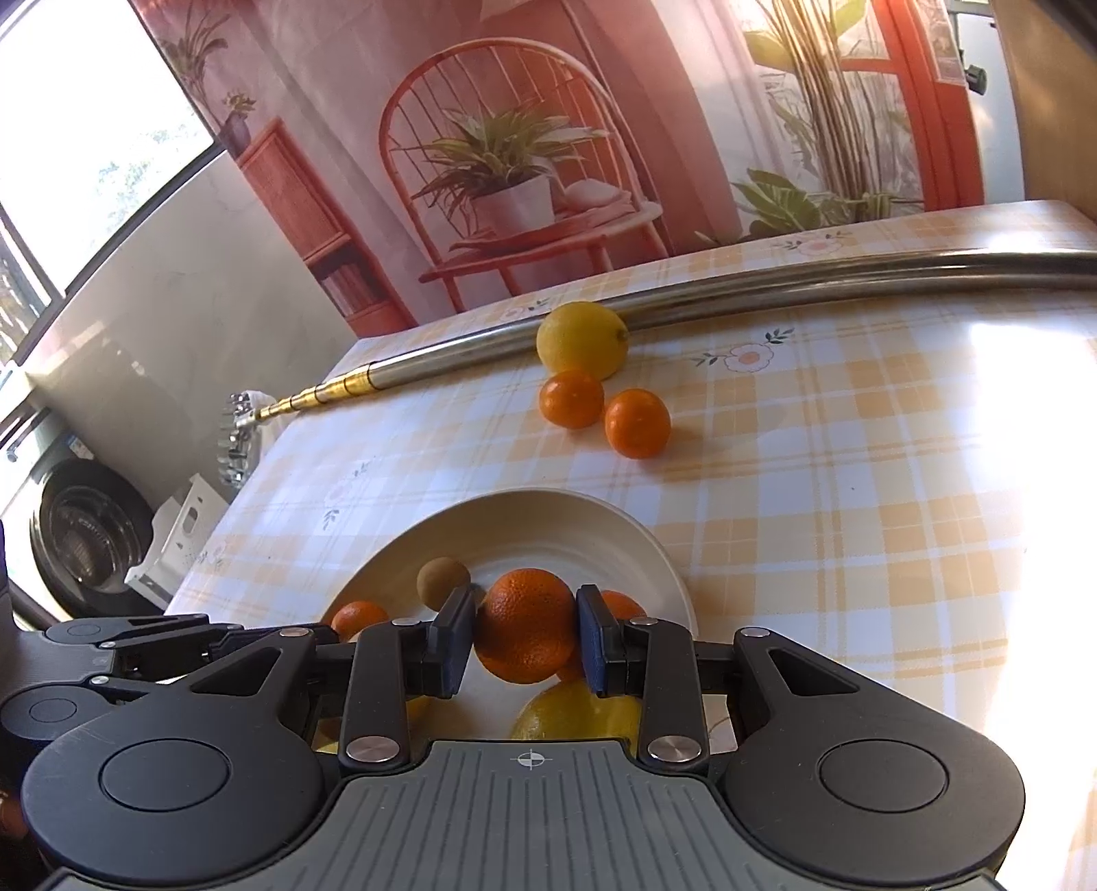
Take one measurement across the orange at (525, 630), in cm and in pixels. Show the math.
True size ≈ 3.1 cm
Opposite edges: (525, 568), (525, 682)
Apparent size = 682 - 568 = 114 px
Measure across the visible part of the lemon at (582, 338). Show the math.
True size ≈ 5.8 cm
Opposite edges: (537, 333), (627, 344)
Apparent size = √((627 - 537)² + (344 - 333)²) = 91 px
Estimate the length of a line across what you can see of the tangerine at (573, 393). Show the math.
True size ≈ 3.5 cm
Opposite edges: (562, 426), (581, 370)
Apparent size = √((581 - 562)² + (426 - 370)²) = 59 px
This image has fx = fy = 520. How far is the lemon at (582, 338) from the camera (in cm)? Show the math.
Depth = focal length × true size / apparent size = 520 × 5.8 / 91 = 33.1 cm
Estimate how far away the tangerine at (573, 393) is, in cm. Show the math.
Depth = focal length × true size / apparent size = 520 × 3.5 / 59 = 30.8 cm
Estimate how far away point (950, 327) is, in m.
0.217
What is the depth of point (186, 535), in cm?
103.7
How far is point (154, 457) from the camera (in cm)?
124.4
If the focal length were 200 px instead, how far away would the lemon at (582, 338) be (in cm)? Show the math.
Depth = focal length × true size / apparent size = 200 × 5.8 / 91 = 12.7 cm
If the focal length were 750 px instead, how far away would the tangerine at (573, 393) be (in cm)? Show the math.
Depth = focal length × true size / apparent size = 750 × 3.5 / 59 = 44.5 cm
